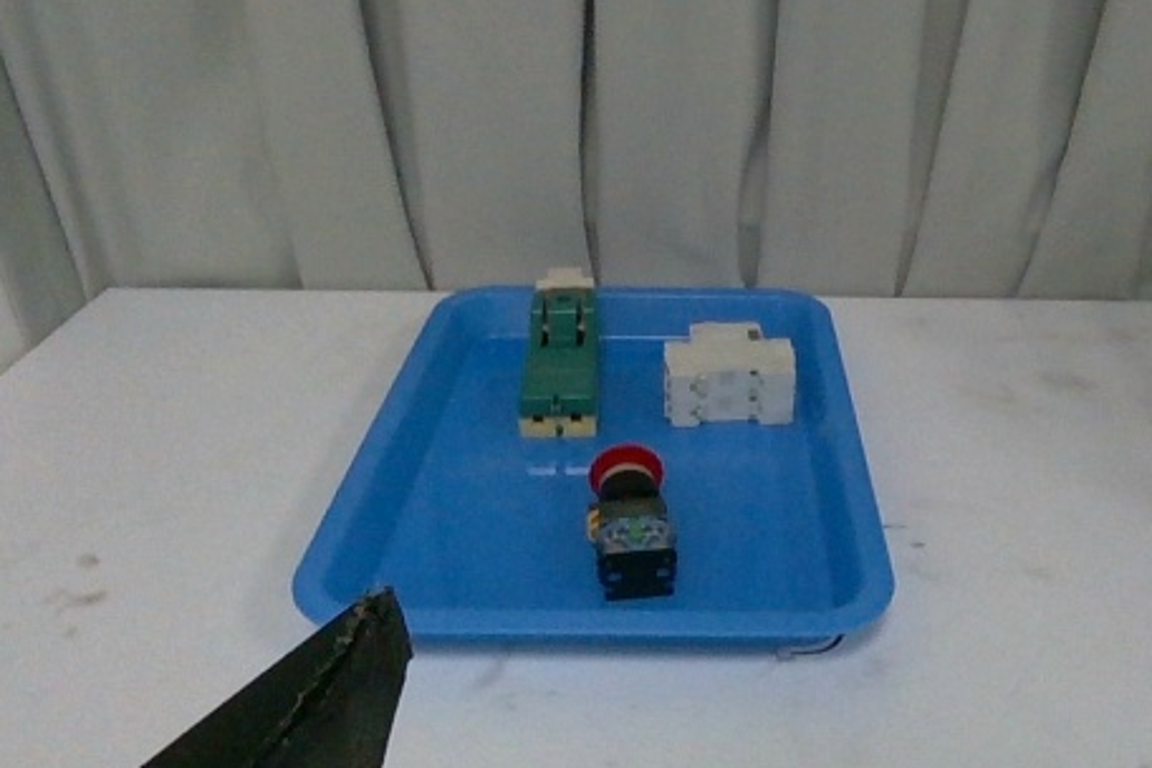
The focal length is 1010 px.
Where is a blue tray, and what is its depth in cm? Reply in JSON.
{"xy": [445, 529], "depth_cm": 51.7}
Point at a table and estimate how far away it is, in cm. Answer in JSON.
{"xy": [1090, 529], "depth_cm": 52.5}
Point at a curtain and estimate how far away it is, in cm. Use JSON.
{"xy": [506, 24], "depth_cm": 61.7}
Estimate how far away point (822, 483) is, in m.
0.545
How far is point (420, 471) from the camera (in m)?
0.558
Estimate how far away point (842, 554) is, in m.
0.485
